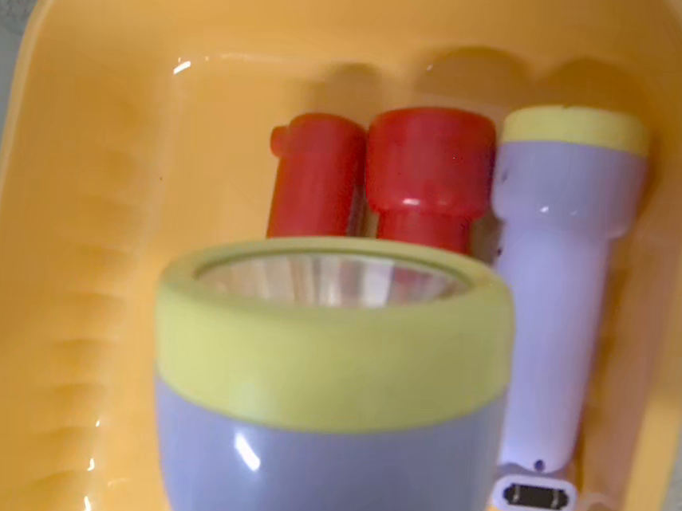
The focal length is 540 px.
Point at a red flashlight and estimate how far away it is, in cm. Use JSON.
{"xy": [429, 146], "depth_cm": 18.9}
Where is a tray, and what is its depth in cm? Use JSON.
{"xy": [206, 26], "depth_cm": 25.8}
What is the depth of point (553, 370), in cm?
17.8
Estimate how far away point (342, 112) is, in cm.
24.2
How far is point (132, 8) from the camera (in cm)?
24.4
